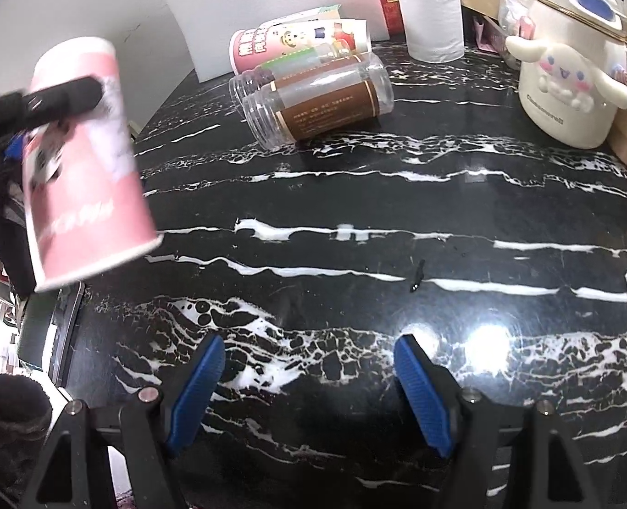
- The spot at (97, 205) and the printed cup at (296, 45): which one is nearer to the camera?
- The spot at (97, 205).
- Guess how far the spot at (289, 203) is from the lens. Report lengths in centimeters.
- 21.5 cm.
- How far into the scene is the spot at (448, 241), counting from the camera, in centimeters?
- 16.1 cm.
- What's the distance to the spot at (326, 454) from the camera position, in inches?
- 5.0 in.
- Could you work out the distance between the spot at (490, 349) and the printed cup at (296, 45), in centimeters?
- 34.0 cm.
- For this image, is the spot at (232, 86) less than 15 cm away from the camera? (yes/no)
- No.
